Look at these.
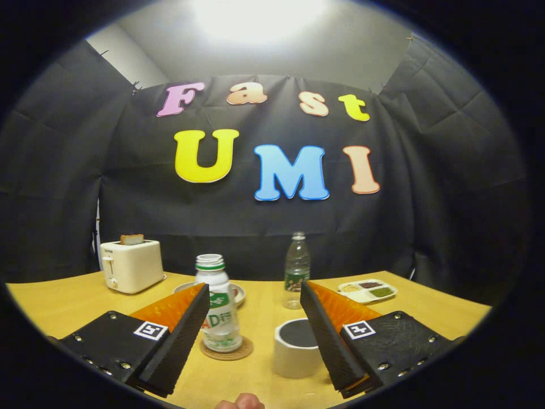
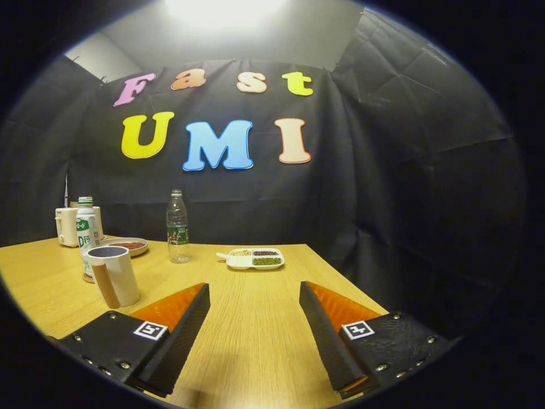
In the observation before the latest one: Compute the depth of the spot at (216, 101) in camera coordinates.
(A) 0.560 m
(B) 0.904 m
(B) 0.904 m
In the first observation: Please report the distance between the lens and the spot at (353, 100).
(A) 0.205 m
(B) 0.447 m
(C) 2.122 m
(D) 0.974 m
(D) 0.974 m
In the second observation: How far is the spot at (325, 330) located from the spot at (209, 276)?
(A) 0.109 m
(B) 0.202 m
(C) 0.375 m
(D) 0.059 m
(C) 0.375 m
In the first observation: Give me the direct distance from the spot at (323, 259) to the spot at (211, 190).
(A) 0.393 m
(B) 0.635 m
(B) 0.635 m
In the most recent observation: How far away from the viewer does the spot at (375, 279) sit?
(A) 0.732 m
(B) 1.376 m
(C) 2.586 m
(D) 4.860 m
(A) 0.732 m
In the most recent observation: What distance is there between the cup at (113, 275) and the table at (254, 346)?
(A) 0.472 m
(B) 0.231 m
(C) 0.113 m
(B) 0.231 m
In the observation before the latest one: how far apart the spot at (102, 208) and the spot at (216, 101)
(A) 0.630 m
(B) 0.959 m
(B) 0.959 m
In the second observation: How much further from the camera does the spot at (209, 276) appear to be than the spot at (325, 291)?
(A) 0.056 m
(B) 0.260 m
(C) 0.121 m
(B) 0.260 m
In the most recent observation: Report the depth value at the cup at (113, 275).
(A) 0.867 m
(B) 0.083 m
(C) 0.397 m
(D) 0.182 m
(D) 0.182 m
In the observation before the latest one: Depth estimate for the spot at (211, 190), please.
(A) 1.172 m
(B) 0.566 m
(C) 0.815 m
(C) 0.815 m
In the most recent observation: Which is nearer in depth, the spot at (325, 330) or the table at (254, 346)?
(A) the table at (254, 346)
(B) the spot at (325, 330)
(B) the spot at (325, 330)
